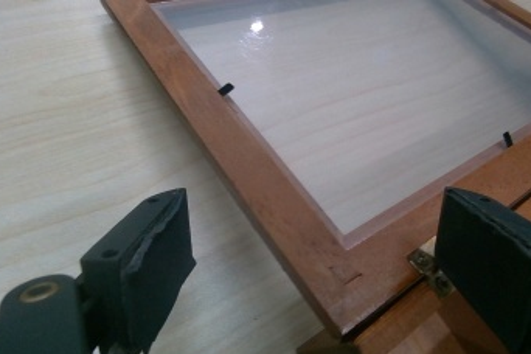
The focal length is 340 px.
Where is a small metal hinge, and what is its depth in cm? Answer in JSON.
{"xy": [421, 260], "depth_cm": 8.9}
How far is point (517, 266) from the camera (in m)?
0.066
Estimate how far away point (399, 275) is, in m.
0.086
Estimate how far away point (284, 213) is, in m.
0.093
